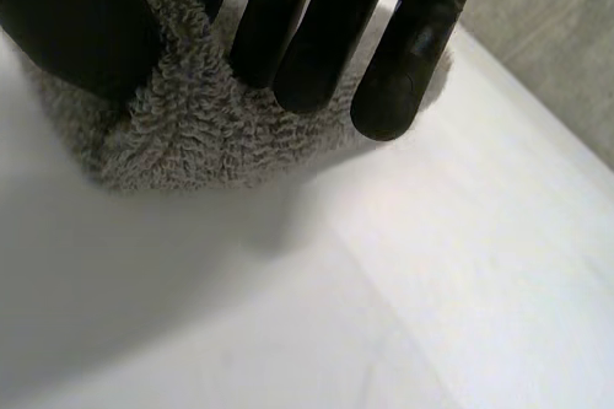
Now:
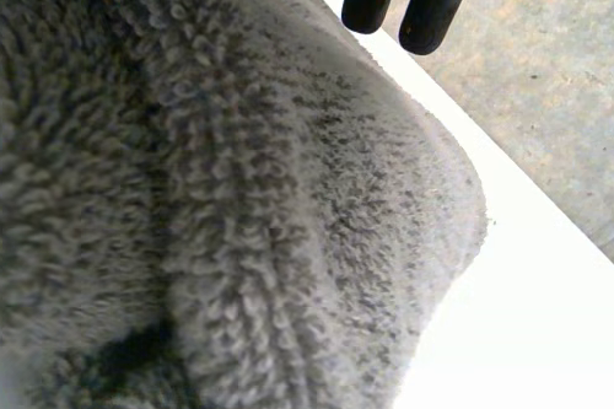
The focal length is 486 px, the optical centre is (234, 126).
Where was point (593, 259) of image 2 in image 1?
[493, 73]
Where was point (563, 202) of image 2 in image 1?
[473, 26]
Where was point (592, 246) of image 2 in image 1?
[496, 63]
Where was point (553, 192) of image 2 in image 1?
[464, 18]
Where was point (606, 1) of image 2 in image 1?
out of view
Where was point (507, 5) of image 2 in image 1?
out of view
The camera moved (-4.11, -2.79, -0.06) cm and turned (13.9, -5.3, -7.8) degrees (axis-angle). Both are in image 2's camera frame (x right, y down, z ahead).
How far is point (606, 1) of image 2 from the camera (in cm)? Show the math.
Match in image 1: out of view, so can't triangulate
Estimated depth: about 62.5 cm
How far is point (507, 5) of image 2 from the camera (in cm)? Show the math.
Match in image 1: out of view, so can't triangulate
Estimated depth: about 71.9 cm
